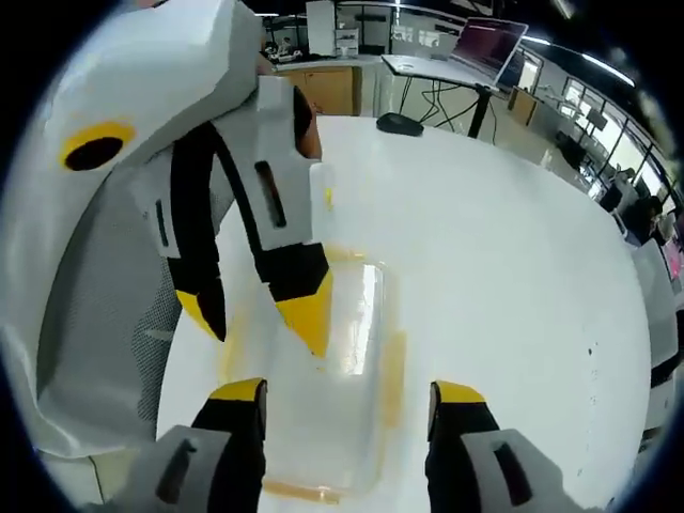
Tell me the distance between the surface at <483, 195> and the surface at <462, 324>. 23.8cm
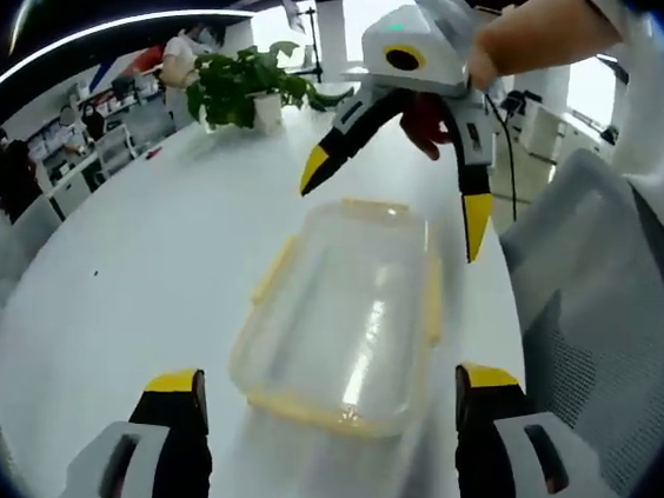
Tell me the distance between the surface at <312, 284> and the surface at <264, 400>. 12.3cm
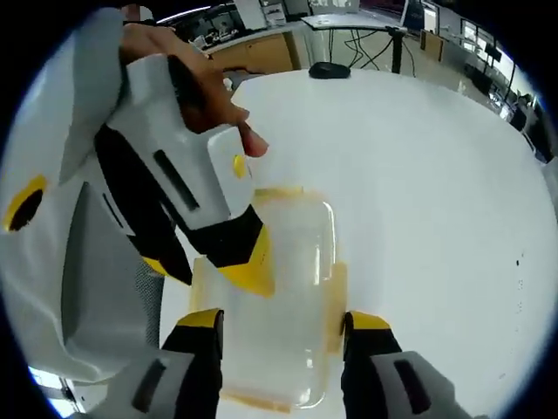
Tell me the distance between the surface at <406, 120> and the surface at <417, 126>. 2.2cm
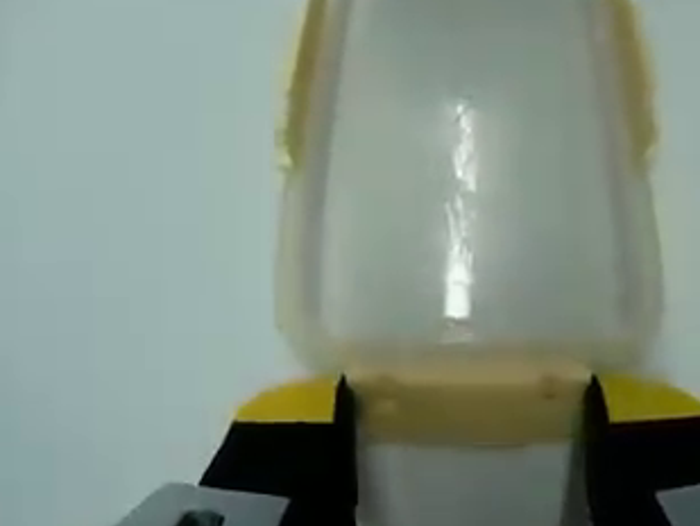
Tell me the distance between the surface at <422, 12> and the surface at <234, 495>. 16.3cm
